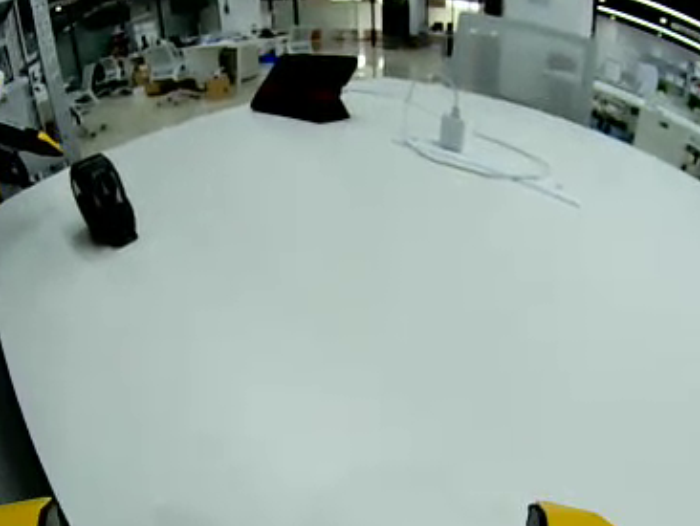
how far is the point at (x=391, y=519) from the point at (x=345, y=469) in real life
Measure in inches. 1.4 in
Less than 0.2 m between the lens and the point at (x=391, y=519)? Yes
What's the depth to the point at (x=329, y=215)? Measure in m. 0.378 m
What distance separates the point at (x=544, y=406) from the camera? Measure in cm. 21.2 cm
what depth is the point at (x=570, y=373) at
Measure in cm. 23.1 cm
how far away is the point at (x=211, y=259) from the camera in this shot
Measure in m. 0.321 m
